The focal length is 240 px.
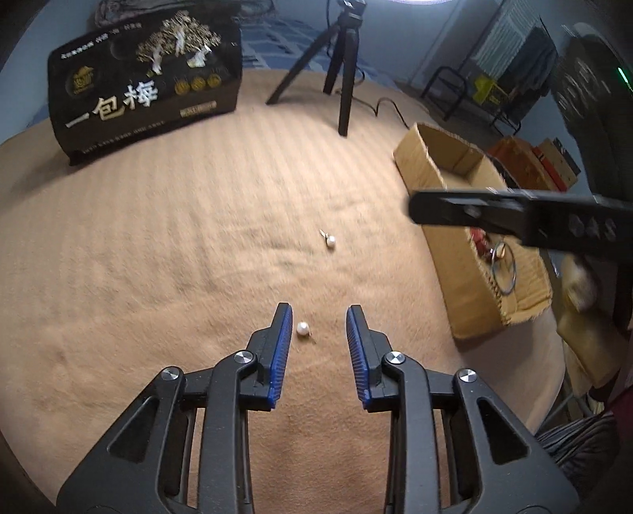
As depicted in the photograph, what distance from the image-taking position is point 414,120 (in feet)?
1.419

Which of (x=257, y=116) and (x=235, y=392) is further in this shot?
(x=257, y=116)

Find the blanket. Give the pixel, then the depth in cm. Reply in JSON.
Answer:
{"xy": [158, 238], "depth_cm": 17.0}

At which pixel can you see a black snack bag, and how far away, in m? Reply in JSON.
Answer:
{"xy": [145, 87], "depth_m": 0.168}

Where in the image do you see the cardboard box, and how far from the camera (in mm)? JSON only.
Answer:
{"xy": [430, 167], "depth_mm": 226}

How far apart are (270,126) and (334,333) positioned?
0.252m

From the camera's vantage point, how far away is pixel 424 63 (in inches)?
58.96

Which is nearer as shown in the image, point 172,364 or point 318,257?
point 172,364

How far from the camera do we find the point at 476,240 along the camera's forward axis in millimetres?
267

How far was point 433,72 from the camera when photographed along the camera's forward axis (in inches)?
62.38

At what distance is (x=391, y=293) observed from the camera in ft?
0.683

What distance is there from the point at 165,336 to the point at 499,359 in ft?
1.120

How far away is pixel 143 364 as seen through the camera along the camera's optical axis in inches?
4.83

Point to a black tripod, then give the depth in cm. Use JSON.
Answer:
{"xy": [348, 72], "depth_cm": 26.1}

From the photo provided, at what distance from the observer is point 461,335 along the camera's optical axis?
7.71 inches

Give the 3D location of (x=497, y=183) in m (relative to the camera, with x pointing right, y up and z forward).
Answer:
(0.283, 0.104, 0.297)

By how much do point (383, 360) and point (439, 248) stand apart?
189 millimetres

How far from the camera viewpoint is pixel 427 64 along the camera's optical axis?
4.939ft

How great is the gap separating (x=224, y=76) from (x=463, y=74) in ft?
7.952

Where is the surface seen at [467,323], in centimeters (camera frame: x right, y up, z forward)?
(13.9, -6.8, 18.7)
